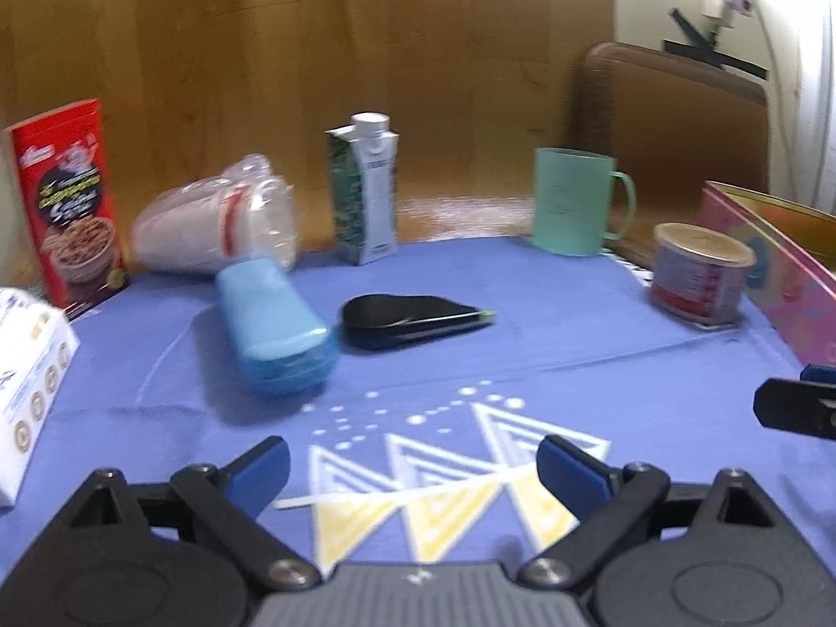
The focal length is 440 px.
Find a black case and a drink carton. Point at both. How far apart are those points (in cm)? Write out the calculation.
Black case: at (409, 319), depth ≈ 25.7 cm
Drink carton: at (365, 196), depth ≈ 34.4 cm
Difference across the image ≈ 11.3 cm
Depth difference = 34.4 − 25.7 = 8.7 cm
Distance = √(difference across the image² + depth difference²) = √(11.3² + 8.7²) = 14.3 cm
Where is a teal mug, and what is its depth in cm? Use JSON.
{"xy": [575, 202], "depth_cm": 37.2}
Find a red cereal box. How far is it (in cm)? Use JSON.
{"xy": [69, 202], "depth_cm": 26.2}
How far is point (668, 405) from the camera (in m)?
0.207
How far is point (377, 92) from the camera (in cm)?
38.7
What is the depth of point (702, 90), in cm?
39.1
